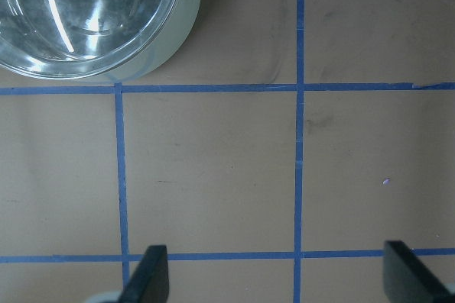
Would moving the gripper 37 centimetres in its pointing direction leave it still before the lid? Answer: No.
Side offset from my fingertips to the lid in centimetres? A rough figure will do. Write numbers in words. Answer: Left: twenty centimetres.
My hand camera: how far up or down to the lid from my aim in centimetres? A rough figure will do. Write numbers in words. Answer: Up: fourteen centimetres.
